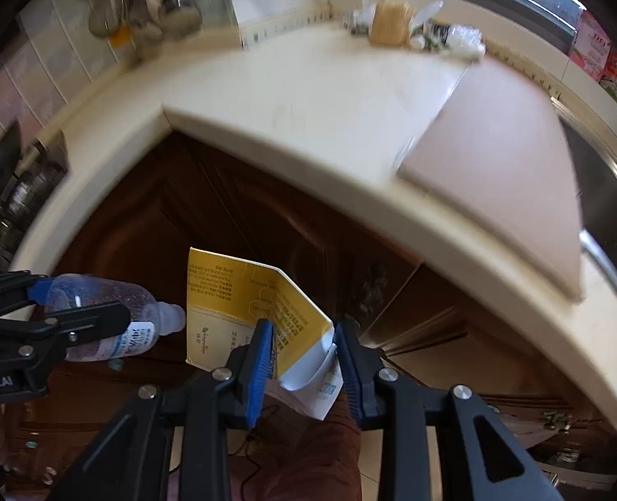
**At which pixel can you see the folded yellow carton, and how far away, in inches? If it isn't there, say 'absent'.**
x=258, y=307, 5.8 in

